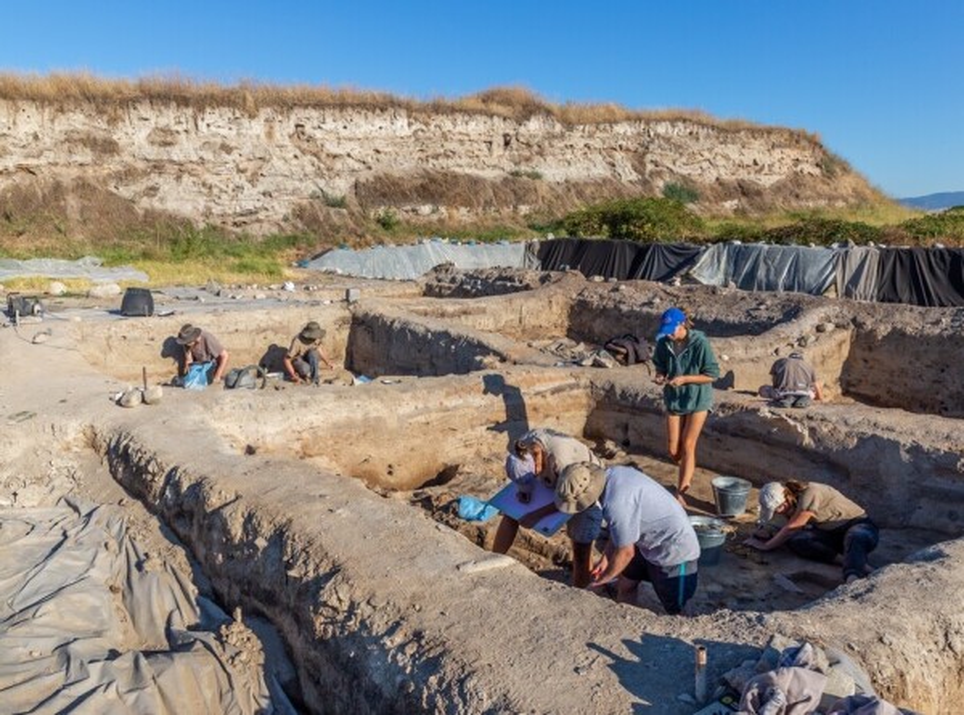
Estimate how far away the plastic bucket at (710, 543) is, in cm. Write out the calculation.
Edge pixels: (702, 515), (713, 565)
Real size ≈ 32.4 cm
Size in pixels = √((713 - 702)² + (565 - 515)²) = 51 px
Focal length ≈ 850 px
Distance from the camera = focal length · real size / size in pixels = 850 · 32.4 / 51 = 540.0 cm
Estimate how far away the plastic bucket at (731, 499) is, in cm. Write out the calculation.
Edge pixels: (731, 476), (731, 518)
Real size ≈ 29.5 cm
Size in pixels = 518 - 476 = 42 px
Distance from the camera = focal length · real size / size in pixels = 850 · 29.5 / 42 = 597.0 cm
